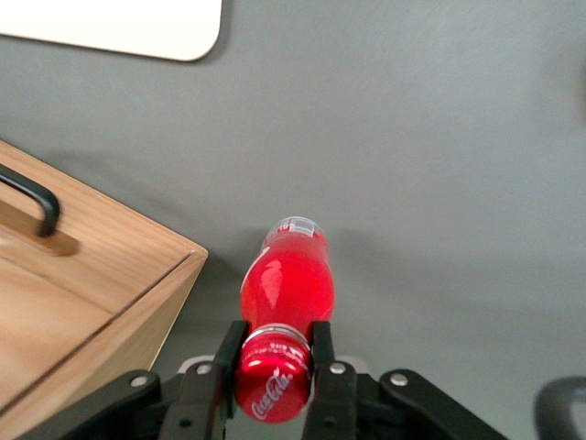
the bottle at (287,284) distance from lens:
17 cm
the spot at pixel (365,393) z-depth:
10 cm
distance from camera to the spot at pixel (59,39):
34 cm
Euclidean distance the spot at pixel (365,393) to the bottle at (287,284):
7 cm
